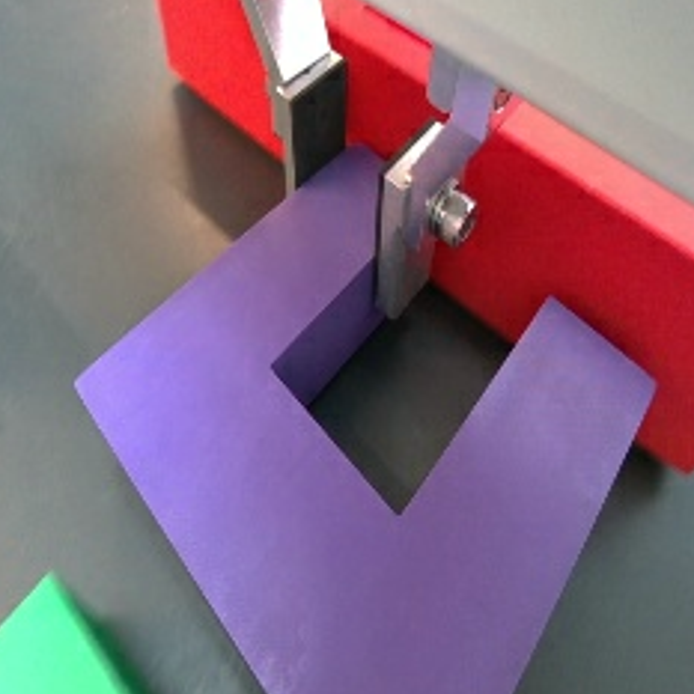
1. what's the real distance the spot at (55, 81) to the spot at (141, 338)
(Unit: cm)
~14.1 cm
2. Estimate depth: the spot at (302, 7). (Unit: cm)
~13.5 cm
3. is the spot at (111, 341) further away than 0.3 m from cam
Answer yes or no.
No
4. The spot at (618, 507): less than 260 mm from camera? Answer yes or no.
Yes
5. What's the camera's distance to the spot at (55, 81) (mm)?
~203 mm
